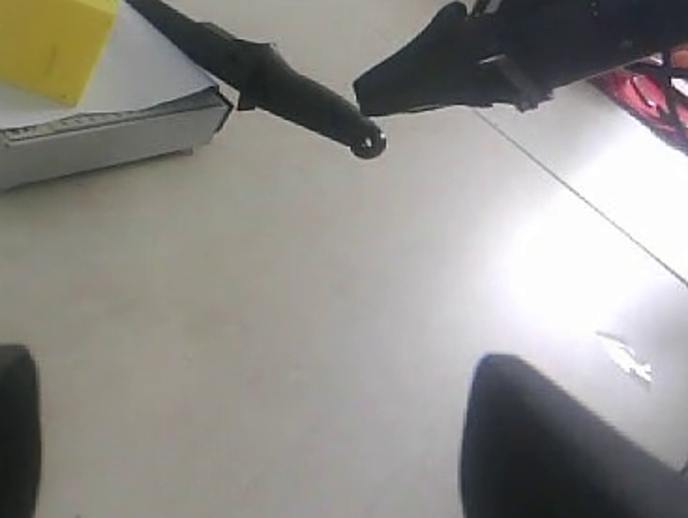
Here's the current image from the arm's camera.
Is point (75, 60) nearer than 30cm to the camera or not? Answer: no
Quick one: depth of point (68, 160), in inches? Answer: 18.7in
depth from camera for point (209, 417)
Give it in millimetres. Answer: 419mm
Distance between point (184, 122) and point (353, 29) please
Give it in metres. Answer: 0.411m
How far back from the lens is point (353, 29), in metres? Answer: 0.910m
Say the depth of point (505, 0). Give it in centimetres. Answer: 46.6cm
